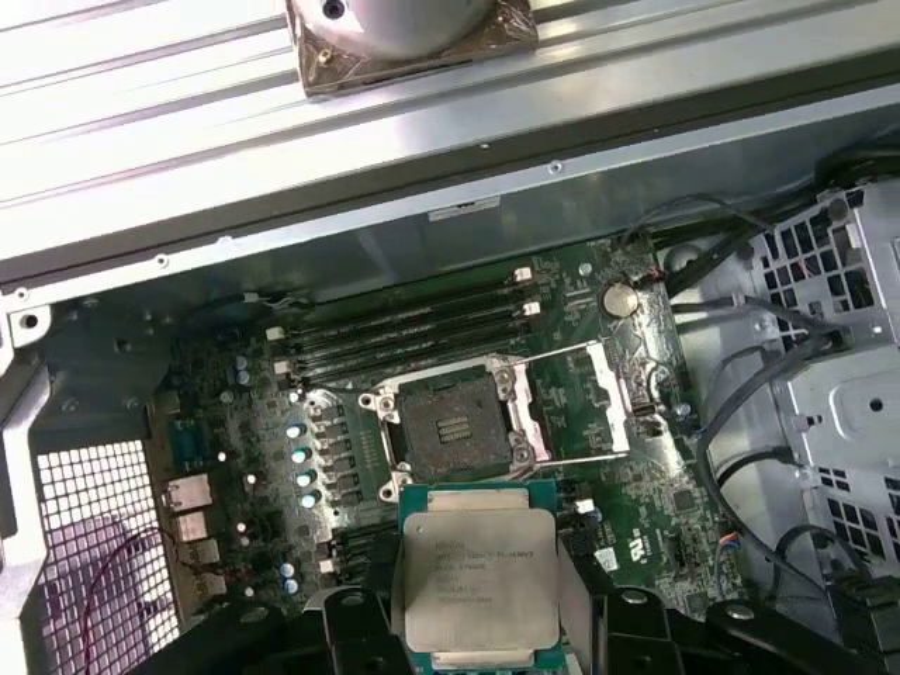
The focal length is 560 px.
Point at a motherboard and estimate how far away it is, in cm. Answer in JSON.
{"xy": [640, 528], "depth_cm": 32.4}
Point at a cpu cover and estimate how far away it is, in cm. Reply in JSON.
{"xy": [575, 401], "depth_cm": 33.0}
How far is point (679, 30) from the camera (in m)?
0.365
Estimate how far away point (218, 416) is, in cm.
33.4
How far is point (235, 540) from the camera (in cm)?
32.4
